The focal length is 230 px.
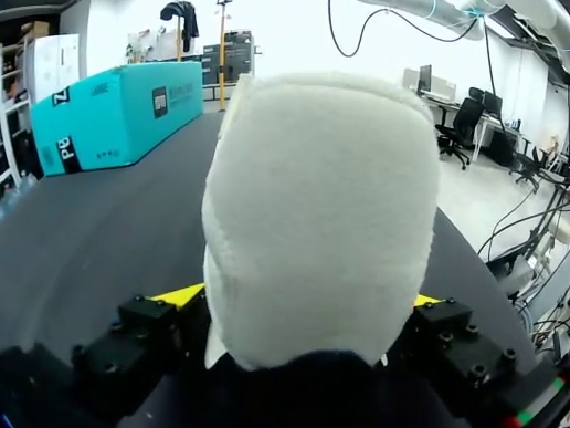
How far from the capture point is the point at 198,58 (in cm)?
208.1

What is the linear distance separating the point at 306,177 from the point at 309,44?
10.267 ft

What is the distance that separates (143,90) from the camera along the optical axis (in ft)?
0.94

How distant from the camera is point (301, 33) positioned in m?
2.25

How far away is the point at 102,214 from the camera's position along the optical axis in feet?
0.65

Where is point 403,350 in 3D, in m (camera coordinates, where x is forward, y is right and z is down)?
(0.072, 0.046, 0.054)

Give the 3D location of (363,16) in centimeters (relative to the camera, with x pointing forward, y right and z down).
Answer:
(208.4, 101.1, -257.9)

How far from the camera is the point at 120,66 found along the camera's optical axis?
0.705 ft

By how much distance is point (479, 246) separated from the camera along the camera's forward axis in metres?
1.22

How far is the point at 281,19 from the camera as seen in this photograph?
6.947ft

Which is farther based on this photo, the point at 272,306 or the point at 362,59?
the point at 362,59

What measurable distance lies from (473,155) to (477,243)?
7.679 feet

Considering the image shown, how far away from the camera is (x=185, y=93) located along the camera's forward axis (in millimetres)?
465

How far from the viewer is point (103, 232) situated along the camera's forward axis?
174 mm

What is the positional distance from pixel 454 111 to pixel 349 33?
1.76 metres

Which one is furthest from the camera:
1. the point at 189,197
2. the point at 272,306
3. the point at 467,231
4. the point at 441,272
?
the point at 467,231

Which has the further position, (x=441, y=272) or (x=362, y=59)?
(x=362, y=59)

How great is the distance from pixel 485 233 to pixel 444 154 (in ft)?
6.33

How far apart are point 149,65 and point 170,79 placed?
3.60 inches

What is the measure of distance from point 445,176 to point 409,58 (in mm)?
1804

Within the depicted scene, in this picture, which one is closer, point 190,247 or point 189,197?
point 190,247

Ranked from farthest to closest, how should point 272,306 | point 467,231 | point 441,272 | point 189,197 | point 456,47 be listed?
point 456,47 → point 467,231 → point 189,197 → point 441,272 → point 272,306

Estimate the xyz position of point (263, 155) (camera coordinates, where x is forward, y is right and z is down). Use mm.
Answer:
(43, -4, -11)
